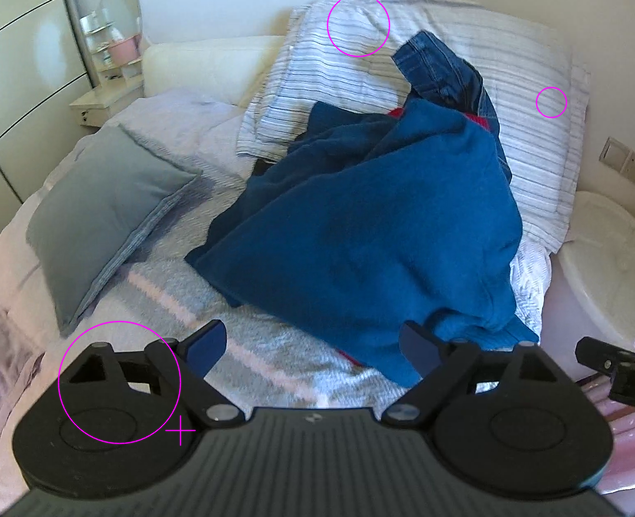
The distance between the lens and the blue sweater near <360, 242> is 352 millimetres.
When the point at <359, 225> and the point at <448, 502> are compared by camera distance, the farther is the point at <359, 225>.
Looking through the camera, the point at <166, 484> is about 38 millimetres away.
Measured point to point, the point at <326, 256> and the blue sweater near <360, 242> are 47 millimetres apart.
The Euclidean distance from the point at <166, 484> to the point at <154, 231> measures 639 millimetres.
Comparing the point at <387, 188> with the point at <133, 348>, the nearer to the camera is the point at <387, 188>.
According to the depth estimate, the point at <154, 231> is 583 millimetres from the camera.
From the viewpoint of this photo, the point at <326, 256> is 371 millimetres away.
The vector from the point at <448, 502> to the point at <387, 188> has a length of 340 millimetres.
